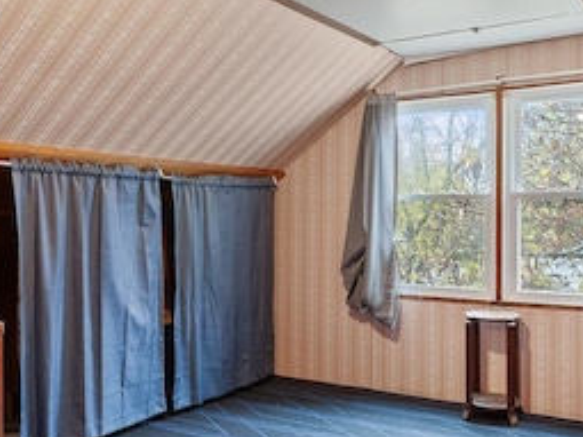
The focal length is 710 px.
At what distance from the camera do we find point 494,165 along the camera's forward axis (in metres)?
4.68

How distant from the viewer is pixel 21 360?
11.9 ft

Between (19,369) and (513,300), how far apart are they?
3.01m

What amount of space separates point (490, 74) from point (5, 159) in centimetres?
298

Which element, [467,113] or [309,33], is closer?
[309,33]

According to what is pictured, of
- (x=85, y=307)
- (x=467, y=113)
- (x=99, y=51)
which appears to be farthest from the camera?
(x=467, y=113)

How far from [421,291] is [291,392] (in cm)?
120

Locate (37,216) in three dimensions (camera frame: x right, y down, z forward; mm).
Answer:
(-1293, -7, 3692)

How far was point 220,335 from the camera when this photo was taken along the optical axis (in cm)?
497

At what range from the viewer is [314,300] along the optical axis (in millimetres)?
5392

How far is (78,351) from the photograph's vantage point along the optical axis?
154 inches

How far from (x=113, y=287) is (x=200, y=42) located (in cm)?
149

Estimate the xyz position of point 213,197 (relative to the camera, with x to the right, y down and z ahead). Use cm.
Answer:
(-52, -13, 489)

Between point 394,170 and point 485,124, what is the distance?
686 mm

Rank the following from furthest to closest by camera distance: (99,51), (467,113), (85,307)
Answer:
(467,113), (85,307), (99,51)

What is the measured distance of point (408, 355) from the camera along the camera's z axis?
16.4 feet

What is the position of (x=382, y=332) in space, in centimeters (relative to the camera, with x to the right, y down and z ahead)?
(66, 83, 510)

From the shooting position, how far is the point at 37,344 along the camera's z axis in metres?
3.69

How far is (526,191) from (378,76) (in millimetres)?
1283

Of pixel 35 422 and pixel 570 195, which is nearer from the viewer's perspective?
pixel 35 422

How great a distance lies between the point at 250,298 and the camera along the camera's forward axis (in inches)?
208

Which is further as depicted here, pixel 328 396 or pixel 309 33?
pixel 328 396

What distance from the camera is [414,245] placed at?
16.6ft
